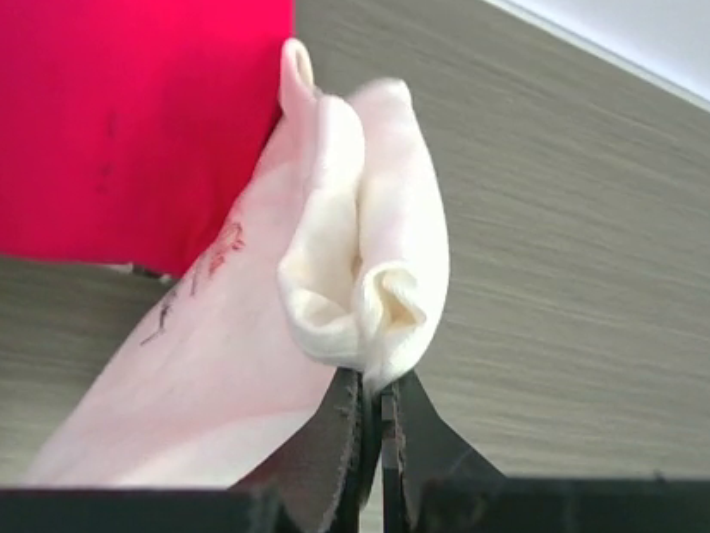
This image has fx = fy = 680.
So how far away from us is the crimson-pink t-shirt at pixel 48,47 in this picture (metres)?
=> 0.28
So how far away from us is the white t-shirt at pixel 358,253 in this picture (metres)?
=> 0.16
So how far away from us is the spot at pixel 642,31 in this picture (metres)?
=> 0.52
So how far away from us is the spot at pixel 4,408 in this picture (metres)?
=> 0.37
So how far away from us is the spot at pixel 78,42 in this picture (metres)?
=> 0.29
